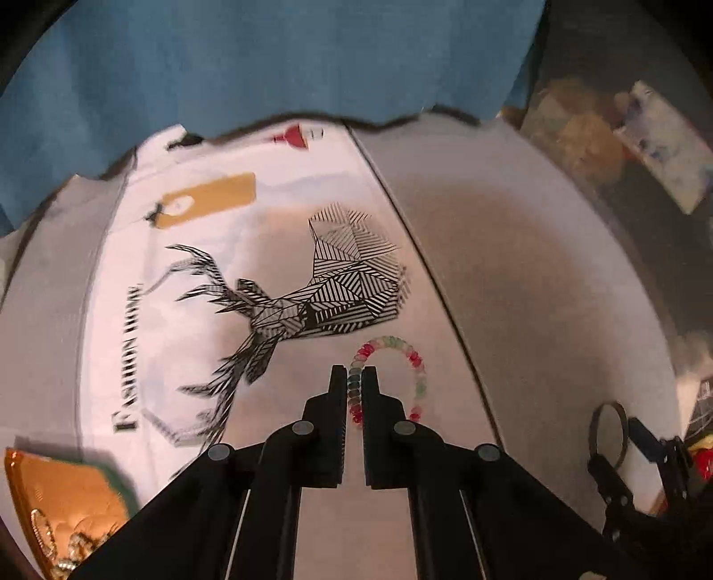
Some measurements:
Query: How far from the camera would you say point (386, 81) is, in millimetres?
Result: 238 mm.
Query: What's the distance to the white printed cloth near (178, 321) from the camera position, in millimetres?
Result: 174 mm.
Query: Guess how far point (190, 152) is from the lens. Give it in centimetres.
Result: 28.1 cm.
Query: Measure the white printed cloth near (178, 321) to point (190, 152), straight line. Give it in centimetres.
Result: 25.8 cm.
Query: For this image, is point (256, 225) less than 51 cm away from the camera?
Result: Yes.
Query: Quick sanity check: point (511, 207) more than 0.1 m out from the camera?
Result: Yes.
